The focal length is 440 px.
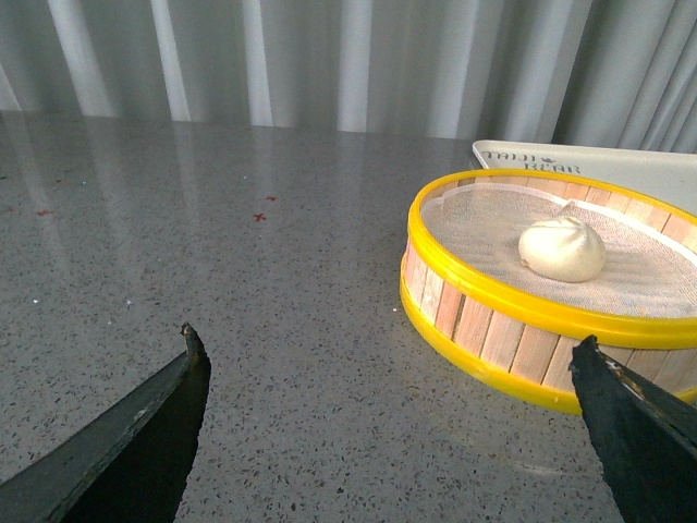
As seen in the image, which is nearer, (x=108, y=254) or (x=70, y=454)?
(x=70, y=454)

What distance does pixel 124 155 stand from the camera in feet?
1.92

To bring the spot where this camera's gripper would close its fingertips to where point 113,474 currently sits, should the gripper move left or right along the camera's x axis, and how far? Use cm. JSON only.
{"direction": "left", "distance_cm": 4.4}

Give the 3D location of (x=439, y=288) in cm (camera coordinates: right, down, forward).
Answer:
(5.6, 1.2, 26.4)

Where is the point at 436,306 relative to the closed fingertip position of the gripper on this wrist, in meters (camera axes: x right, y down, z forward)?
(0.046, 0.003, 0.170)

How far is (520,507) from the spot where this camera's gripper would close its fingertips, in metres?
0.15

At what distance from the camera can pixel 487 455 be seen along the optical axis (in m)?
0.22

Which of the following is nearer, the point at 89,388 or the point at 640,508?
the point at 640,508

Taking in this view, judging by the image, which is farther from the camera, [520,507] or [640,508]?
[520,507]

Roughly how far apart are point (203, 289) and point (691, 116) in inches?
31.45

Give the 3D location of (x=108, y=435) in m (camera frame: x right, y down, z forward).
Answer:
(-0.038, 0.027, 0.069)

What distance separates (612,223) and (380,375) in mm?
255

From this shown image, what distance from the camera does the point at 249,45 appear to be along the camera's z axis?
65.3 cm

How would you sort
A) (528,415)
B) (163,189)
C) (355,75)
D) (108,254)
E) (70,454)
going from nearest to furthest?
(70,454) < (528,415) < (108,254) < (163,189) < (355,75)

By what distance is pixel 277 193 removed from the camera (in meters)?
0.49

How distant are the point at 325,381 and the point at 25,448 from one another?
0.15m

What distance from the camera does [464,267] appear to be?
0.25 m

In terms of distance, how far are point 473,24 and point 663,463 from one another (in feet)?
2.17

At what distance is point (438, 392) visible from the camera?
9.87 inches

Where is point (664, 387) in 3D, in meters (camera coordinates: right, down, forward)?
(0.171, 0.064, 0.232)

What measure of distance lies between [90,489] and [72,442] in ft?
0.04

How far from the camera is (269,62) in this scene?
657 millimetres

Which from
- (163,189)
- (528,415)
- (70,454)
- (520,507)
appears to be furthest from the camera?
(163,189)

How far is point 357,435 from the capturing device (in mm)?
224

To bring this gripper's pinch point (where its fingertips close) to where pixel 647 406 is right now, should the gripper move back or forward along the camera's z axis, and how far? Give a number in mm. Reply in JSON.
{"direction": "back", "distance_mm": 25}

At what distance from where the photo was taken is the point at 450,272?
0.25m

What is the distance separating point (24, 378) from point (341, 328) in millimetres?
189
